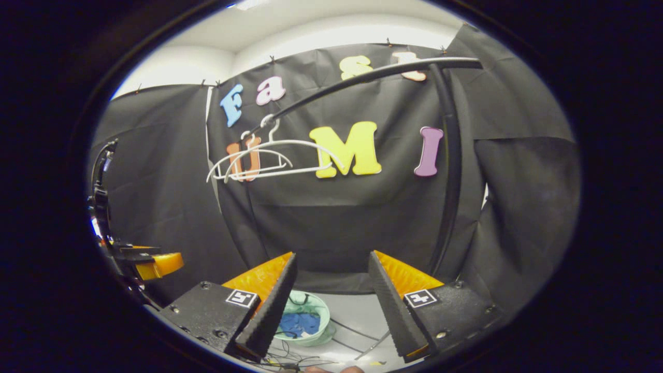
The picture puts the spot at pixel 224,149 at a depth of 97.1 cm.
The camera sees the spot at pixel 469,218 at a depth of 74.4 cm.
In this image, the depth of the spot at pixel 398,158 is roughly 79.3 cm.
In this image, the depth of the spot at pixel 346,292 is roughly 108.1 cm.
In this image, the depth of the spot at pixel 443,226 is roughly 81.5 cm.
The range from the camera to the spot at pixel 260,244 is 110.2 cm.
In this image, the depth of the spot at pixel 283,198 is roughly 98.0 cm.
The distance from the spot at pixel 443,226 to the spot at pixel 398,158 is 53.9 cm.
